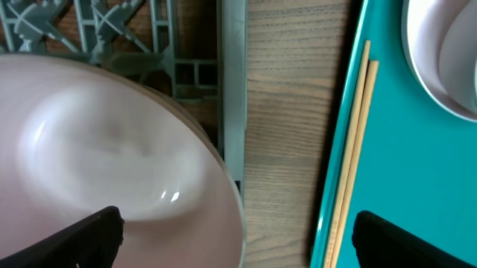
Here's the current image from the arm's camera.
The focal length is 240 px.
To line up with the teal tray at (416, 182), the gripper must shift right.
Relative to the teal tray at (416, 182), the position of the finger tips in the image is lower.
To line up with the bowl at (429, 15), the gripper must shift right.
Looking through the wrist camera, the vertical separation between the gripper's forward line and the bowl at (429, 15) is 0.074 m up.
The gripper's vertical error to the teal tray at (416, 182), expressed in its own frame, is 0.074 m down.
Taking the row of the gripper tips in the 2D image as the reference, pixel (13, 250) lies below it.
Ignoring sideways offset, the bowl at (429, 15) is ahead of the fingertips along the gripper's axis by 0.133 m.
